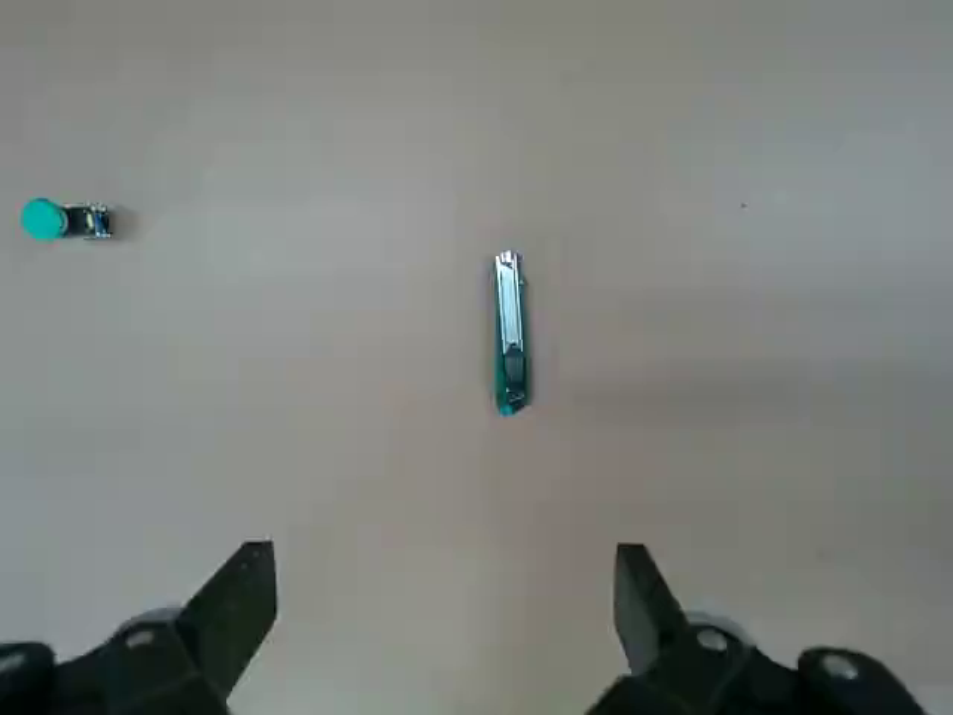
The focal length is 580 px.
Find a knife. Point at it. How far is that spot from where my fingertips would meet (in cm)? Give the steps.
Where the fingertips would meet: pixel (448, 553), depth ≈ 15.6 cm
Knife: pixel (508, 329), depth ≈ 60.5 cm
Ahead = object depth - fingertip depth = 60.5 - 15.6 = 44.9 cm
Right of the fingertips ≈ 3.9 cm
Down from the fingertips ≈ -8.8 cm
Straight-line distance = √(ahead² + right² + down²) = √(44.9² + 3.9² + (-8.8)²) = 45.9 cm
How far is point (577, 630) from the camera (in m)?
0.671
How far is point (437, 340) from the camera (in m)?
0.622
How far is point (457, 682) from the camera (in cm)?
68.8
